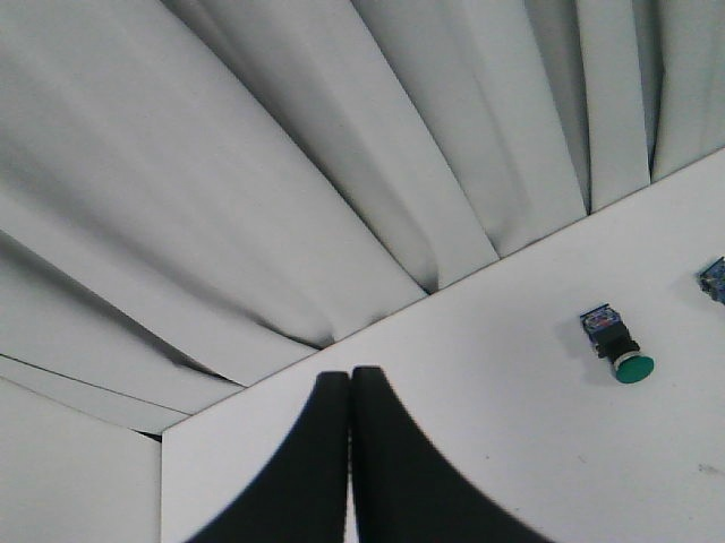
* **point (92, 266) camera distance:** 50.1cm
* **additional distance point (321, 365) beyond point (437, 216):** 15.0cm
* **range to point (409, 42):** 44.0cm
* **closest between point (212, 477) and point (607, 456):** point (607, 456)
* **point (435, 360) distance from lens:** 66.1cm
